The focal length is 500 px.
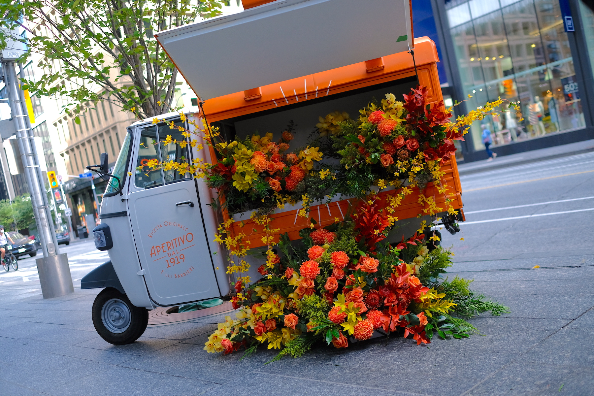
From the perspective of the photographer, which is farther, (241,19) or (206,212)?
(206,212)

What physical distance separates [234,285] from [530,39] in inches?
817

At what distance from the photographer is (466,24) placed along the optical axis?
75.8ft

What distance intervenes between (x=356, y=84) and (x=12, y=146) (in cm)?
1051

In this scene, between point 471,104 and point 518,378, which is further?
point 471,104

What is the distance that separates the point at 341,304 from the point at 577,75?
2050 centimetres

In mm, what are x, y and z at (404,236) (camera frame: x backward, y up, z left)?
(-5059, -389, -1098)

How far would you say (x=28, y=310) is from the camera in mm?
9898

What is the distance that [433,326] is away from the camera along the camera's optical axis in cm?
413

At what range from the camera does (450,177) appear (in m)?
4.47

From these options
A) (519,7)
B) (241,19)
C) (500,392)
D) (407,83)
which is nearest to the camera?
(500,392)

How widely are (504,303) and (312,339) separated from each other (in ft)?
6.16

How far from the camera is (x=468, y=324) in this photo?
4.05 meters

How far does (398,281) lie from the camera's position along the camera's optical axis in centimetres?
407

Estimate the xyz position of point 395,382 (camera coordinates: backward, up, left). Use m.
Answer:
(-3.33, -1.24, -0.66)

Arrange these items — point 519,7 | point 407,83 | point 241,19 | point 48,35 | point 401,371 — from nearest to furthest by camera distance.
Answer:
point 401,371 < point 241,19 < point 407,83 < point 519,7 < point 48,35

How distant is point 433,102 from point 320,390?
8.76 feet

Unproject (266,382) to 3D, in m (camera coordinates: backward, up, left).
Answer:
(-3.79, -1.41, 0.23)

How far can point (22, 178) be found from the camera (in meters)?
72.0

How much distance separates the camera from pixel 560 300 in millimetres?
4359

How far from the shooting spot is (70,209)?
47750 mm

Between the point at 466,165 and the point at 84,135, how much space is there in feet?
122

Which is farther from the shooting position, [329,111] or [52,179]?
[52,179]
